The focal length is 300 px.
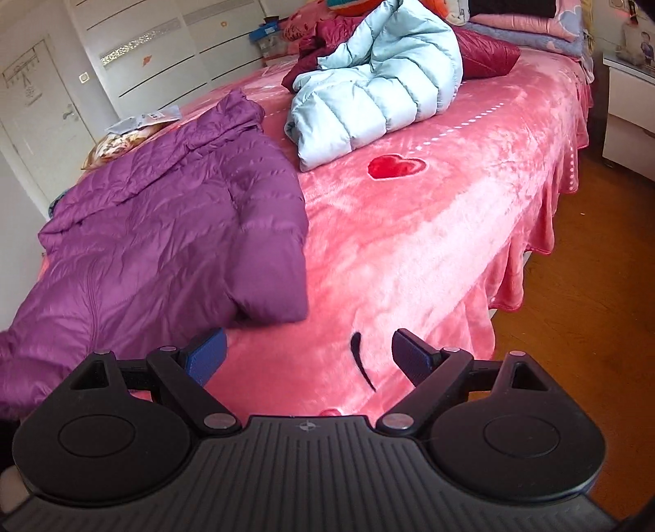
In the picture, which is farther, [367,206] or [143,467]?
[367,206]

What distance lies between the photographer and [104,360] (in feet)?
0.248

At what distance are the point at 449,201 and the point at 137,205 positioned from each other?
0.457m

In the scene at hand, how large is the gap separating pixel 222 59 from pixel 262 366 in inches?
117.07

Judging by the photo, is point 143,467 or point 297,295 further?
point 297,295

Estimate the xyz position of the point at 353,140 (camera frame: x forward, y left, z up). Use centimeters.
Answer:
(35.3, -3.9, 16.1)

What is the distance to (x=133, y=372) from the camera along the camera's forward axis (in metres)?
0.082

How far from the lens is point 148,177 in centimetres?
45.6

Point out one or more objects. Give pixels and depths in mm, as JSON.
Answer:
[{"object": "pale blue jacket", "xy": [377, 94], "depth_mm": 341}, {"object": "dark red garment", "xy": [483, 53], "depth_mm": 468}]

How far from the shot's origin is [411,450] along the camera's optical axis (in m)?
0.051

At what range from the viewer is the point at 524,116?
0.393 m

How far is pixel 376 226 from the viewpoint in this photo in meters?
0.280

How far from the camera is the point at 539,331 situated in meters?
0.653

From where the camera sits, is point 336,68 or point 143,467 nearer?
point 143,467

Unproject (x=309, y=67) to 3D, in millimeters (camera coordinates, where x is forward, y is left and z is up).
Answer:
(446, 21, 349)

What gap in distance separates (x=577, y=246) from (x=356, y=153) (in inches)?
34.01

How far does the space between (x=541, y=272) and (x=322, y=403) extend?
85.4 cm

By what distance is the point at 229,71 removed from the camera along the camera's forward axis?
7.668 feet
